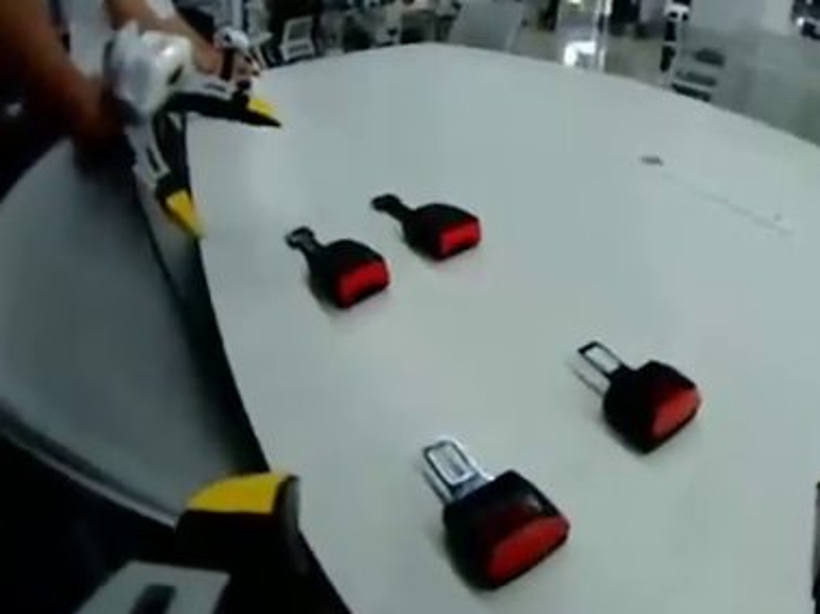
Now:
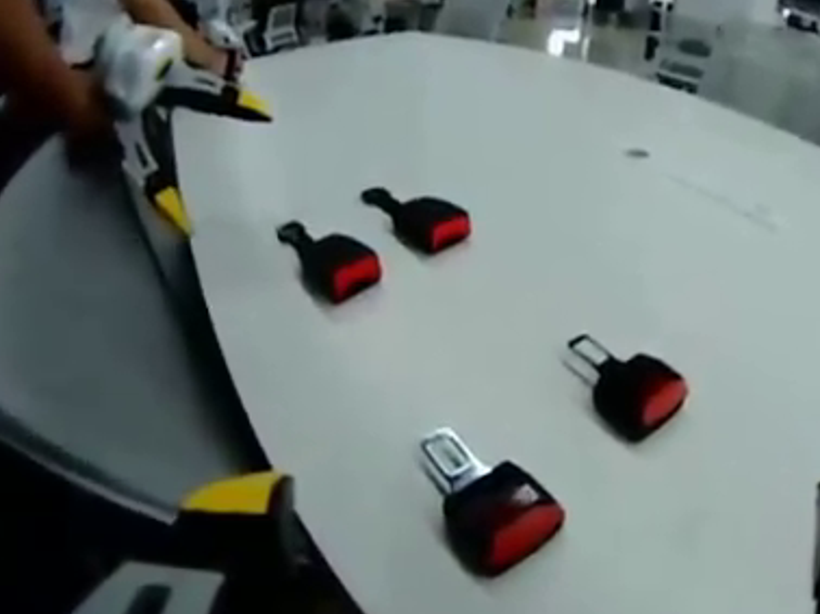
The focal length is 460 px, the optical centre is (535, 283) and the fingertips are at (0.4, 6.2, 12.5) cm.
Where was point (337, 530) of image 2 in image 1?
[336, 541]
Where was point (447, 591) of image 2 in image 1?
[447, 603]
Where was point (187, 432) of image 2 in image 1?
[191, 434]
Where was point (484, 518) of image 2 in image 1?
[486, 529]
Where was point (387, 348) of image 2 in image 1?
[394, 354]
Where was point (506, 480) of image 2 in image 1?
[509, 490]
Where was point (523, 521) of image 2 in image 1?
[526, 533]
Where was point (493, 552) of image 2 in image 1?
[494, 564]
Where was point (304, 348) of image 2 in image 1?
[310, 353]
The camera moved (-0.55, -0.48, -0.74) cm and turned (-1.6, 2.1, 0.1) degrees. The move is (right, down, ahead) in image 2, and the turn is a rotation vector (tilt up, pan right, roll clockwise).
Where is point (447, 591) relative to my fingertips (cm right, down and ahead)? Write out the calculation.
Same point in image 1: (447, 603)
Lens distortion: too large to triangulate
Depth by eye ≈ 19.0 cm
Right of the camera ≈ -4.4 cm
Down from the camera ≈ 15.4 cm
Offset = (right, down, depth) - fingertips = (-4.4, 15.4, 19.0) - (0.4, 6.2, 12.5) = (-4.8, 9.2, 6.5) cm
If I closed now, would that point be between the fingertips? no
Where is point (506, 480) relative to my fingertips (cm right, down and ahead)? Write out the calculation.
Same point in image 1: (509, 490)
Lens distortion: small
With the camera's turn undone = (509, 490) rotated by (1.6, -2.1, -0.1) degrees = (493, 475)
Parallax in x = 493 - 506 = -13 px
Pixels from centre = 493 - 535 = -42 px
Depth = (focal length × move right - pixels from centre × move ahead) / parallax = (460 × (-0.55) - (-42) × (-0.74)) / (-13) = (-253 - 31.08) / (-13) = -284.08 / (-13) = 21.9 cm
Right of the camera ≈ -1.5 cm
Down from the camera ≈ 10.0 cm
Offset = (right, down, depth) - fingertips = (-1.5, 10.0, 21.9) - (0.4, 6.2, 12.5) = (-1.9, 3.8, 9.4) cm
If I closed now, would that point be between the fingertips? no
